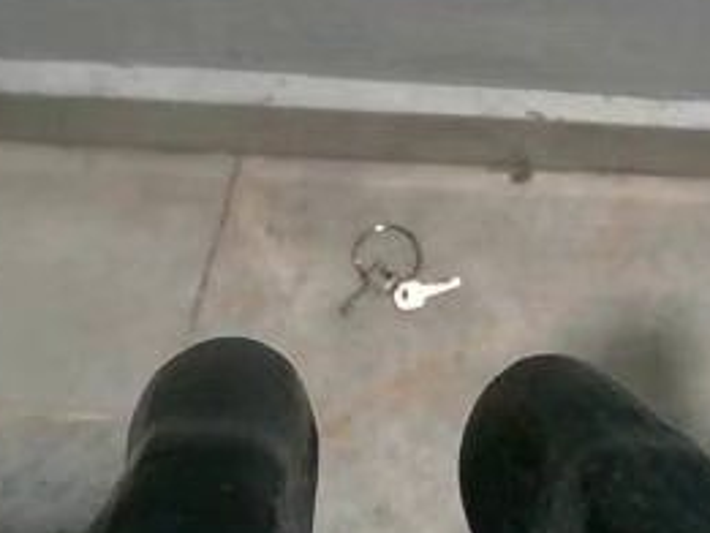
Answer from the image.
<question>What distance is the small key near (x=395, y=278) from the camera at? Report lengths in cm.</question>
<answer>66.6 cm</answer>
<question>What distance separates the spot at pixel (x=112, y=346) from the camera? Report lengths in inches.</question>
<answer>25.8 in</answer>
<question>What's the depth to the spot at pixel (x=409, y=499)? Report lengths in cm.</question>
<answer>63.6 cm</answer>
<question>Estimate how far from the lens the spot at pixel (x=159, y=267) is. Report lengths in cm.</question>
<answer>66.6 cm</answer>
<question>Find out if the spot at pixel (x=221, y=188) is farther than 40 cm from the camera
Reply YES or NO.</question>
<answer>YES</answer>
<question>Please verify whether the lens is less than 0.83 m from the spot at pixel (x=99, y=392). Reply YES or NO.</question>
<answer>YES</answer>
